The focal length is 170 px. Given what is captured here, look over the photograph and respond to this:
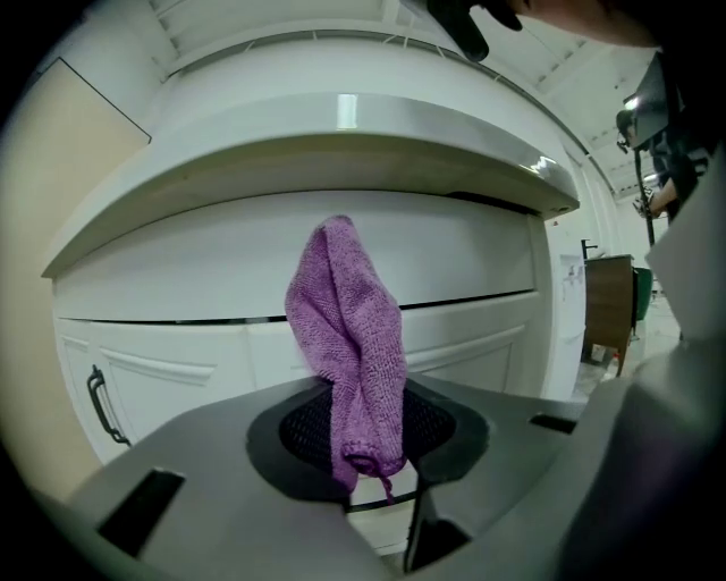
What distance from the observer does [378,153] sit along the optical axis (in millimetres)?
90

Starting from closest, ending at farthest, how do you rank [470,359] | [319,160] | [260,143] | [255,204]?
[260,143] < [319,160] < [255,204] < [470,359]

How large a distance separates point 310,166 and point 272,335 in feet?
0.39

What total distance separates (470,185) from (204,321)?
0.811 feet

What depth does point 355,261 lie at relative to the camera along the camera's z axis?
103 mm

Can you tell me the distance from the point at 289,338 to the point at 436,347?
11.6cm

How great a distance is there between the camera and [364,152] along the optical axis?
0.09 metres

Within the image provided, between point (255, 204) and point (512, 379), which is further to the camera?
point (512, 379)

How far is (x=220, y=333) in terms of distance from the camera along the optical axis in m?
0.11

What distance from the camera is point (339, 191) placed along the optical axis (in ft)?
0.41

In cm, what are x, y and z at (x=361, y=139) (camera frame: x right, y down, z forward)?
(-0.1, -8.5, 7.8)

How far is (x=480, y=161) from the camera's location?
91mm

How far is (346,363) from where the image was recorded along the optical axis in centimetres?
8.9

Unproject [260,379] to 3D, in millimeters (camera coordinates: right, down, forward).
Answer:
(-78, 68, 110)

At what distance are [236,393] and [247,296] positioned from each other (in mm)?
80

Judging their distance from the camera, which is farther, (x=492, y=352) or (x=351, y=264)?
(x=492, y=352)

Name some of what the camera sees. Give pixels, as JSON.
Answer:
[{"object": "purple cloth", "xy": [353, 342]}]

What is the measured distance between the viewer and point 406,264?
0.429 feet
